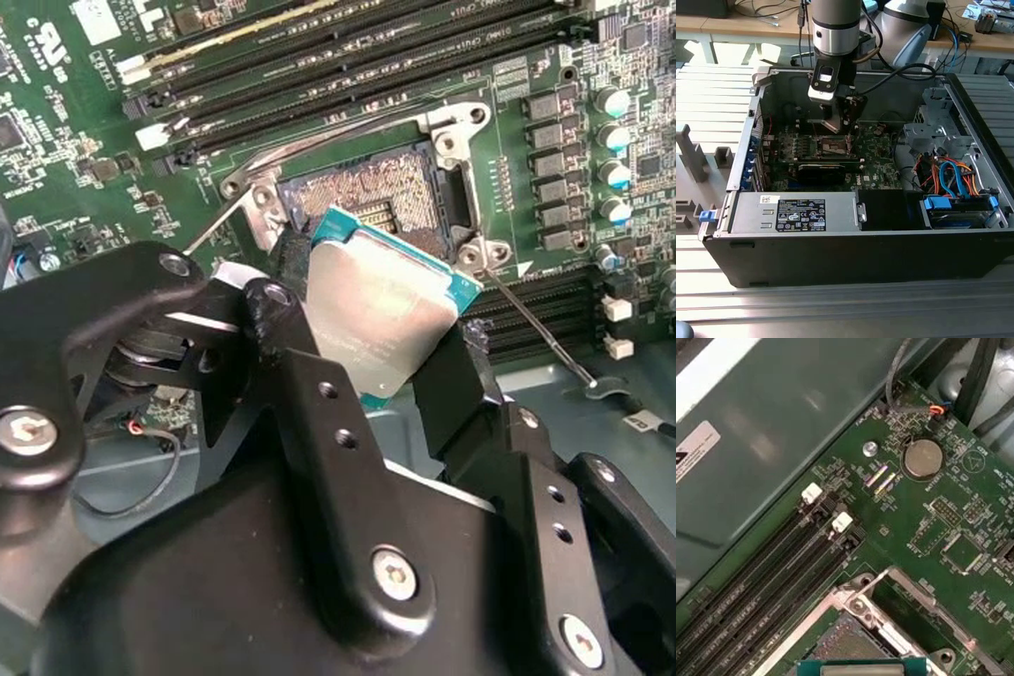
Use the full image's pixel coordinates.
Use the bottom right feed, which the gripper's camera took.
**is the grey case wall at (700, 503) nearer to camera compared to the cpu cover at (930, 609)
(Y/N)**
Y

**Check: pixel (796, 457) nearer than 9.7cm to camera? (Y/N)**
N

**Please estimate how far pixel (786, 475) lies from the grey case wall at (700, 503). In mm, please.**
70

